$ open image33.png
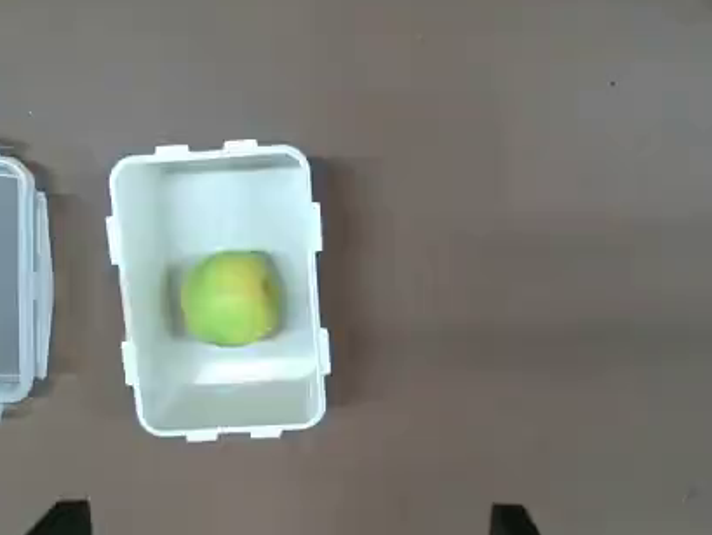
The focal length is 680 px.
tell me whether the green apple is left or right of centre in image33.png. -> left
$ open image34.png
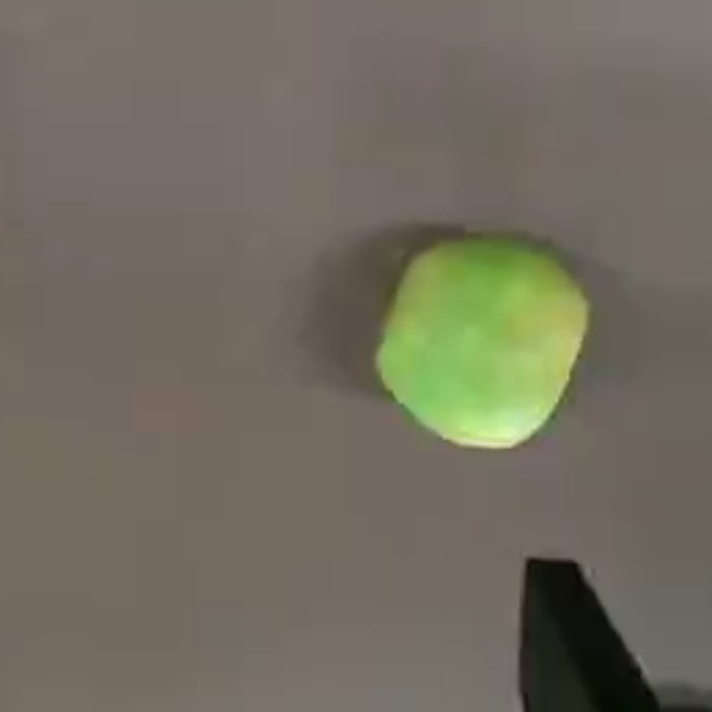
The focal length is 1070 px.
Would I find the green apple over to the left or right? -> right
